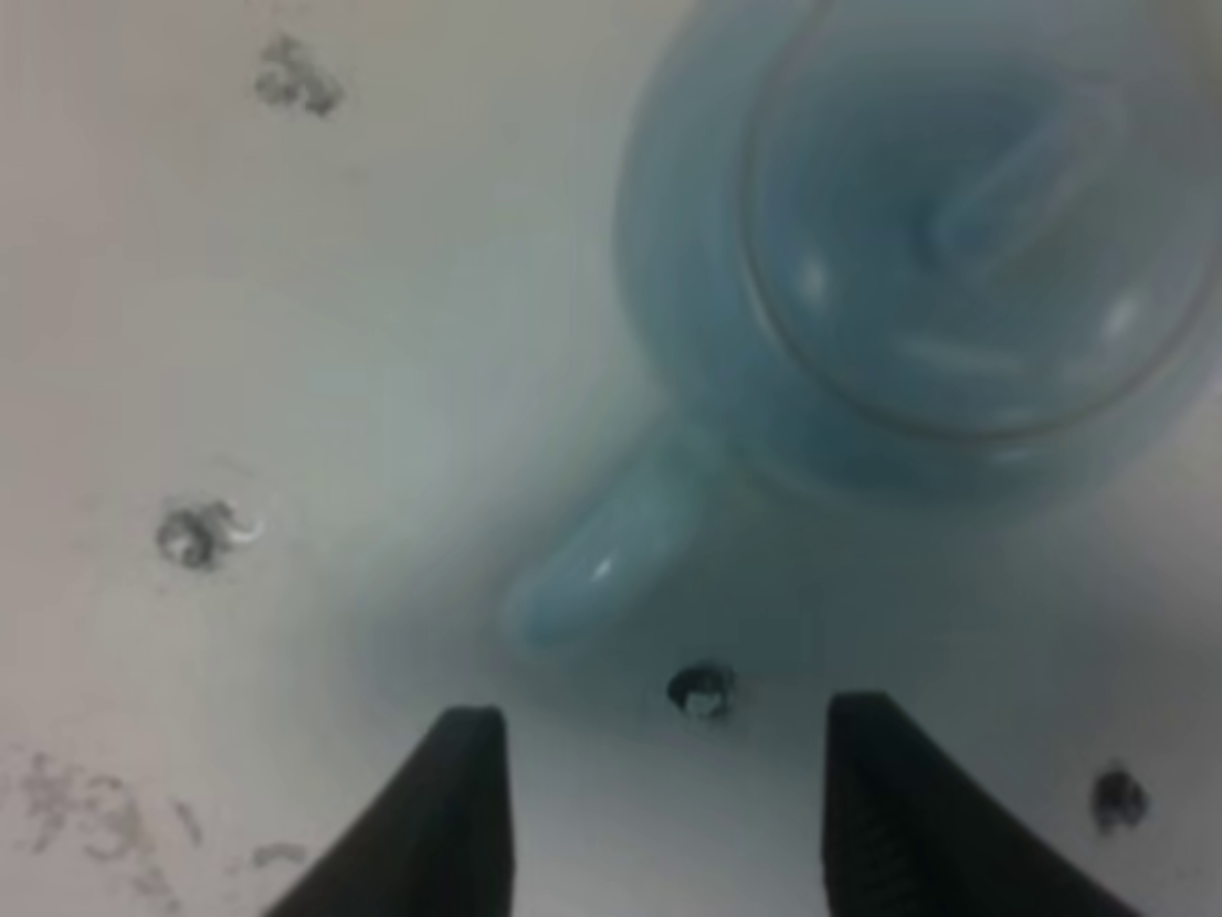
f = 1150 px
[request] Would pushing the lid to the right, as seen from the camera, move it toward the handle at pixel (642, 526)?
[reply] No
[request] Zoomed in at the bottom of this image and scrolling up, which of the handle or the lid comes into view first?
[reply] The handle
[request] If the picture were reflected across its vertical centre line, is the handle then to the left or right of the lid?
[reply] Right
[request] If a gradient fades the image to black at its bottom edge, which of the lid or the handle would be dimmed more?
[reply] The handle
